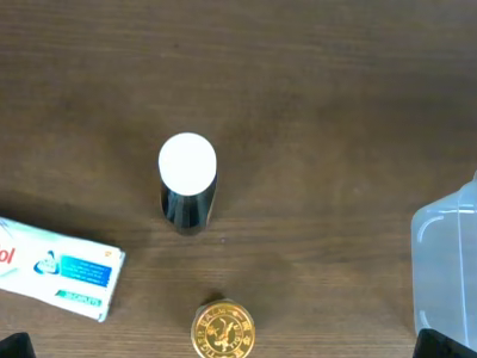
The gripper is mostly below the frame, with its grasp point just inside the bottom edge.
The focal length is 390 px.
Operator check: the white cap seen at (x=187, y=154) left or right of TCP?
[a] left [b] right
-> [a]
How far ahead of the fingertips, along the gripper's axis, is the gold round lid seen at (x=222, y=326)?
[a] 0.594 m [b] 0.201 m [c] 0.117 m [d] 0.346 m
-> [c]
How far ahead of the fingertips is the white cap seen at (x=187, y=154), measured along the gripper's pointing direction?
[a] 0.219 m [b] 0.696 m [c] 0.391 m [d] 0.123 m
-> [d]
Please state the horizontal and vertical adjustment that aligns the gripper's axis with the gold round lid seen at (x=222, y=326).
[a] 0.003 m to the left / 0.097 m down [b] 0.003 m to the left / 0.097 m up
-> [a]
